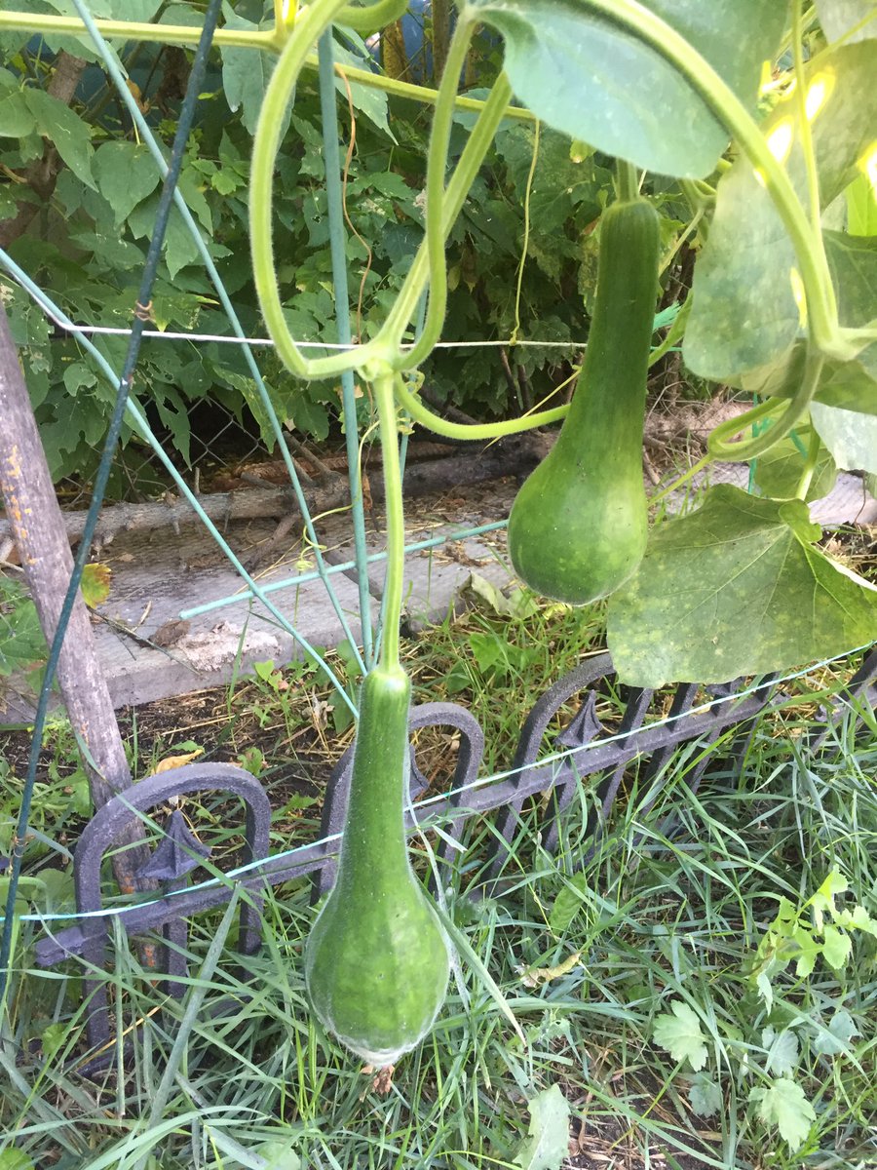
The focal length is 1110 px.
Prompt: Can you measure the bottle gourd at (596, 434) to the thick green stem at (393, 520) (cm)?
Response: 20.9 centimetres

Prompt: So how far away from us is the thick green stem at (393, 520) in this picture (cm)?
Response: 63.2 centimetres

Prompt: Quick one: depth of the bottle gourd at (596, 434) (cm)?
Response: 77.5 centimetres

